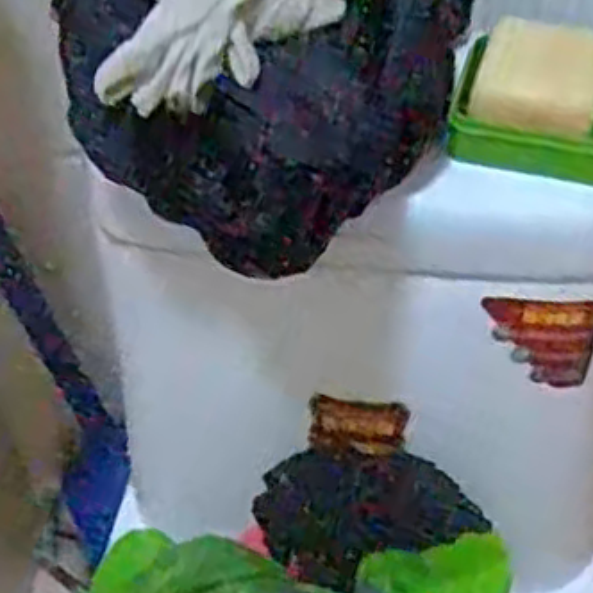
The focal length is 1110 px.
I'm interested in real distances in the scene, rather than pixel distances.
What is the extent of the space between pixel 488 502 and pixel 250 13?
1.278ft

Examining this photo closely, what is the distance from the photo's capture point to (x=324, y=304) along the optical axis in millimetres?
664

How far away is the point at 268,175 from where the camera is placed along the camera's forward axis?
53.8cm

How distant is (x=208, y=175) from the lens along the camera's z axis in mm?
536

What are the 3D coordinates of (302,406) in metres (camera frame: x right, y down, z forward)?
(0.004, 0.069, 0.688)

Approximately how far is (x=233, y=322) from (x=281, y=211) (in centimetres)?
13.7

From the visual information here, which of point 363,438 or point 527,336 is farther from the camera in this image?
point 363,438

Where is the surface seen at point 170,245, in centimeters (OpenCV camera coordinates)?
(-7.1, -2.8, 62.5)

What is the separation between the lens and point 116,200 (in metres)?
0.616

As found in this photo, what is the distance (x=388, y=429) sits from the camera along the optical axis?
0.684m

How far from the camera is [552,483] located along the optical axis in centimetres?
77.7

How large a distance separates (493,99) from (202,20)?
15.7 cm

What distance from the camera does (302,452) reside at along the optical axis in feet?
2.293

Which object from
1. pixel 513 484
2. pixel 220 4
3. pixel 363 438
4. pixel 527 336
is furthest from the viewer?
pixel 513 484

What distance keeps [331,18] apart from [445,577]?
315mm

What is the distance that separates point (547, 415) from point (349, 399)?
15.3 cm

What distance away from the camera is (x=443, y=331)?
2.266 ft

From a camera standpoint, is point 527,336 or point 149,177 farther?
point 527,336

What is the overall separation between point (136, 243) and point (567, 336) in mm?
249

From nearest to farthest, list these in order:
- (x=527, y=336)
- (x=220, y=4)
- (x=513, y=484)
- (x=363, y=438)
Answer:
(x=220, y=4) < (x=527, y=336) < (x=363, y=438) < (x=513, y=484)

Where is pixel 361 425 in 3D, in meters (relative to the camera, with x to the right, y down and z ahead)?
(0.041, 0.081, 0.689)

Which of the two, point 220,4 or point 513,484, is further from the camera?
point 513,484

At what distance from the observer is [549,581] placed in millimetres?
787
